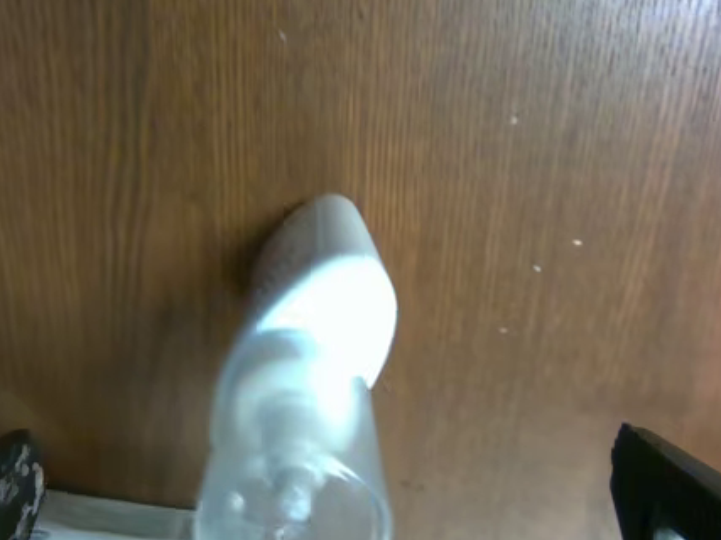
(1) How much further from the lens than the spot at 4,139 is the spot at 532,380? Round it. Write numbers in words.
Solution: Five centimetres
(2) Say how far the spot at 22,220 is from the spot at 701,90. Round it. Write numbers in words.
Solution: Twenty-six centimetres
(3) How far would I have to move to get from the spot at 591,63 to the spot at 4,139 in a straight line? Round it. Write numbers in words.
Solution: Twenty-two centimetres
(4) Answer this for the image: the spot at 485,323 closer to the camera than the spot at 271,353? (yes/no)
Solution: No
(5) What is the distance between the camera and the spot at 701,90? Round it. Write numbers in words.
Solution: Twenty-one centimetres
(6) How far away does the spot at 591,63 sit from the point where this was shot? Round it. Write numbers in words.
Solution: Twenty centimetres
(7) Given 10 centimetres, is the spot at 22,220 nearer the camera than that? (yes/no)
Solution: No
